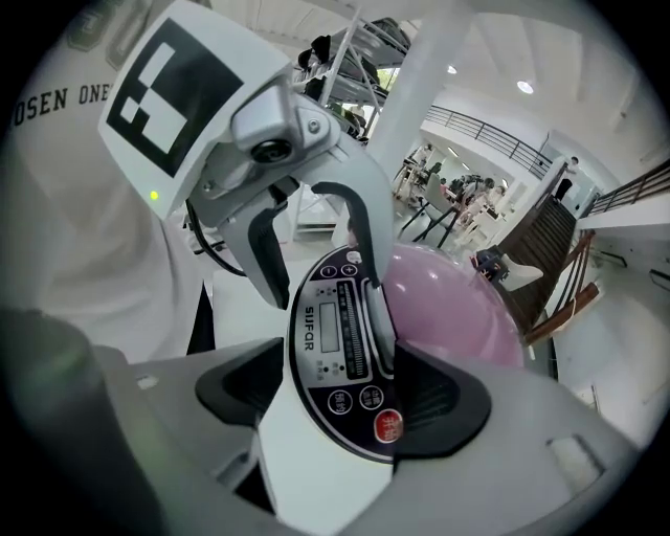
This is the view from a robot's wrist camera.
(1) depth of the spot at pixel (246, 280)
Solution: 33 cm.
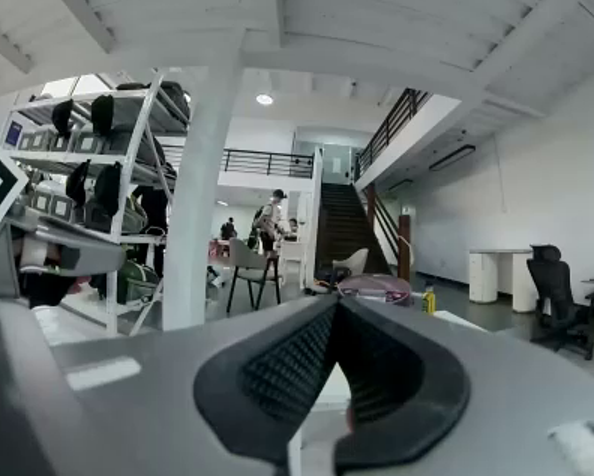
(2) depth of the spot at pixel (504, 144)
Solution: 222 cm.
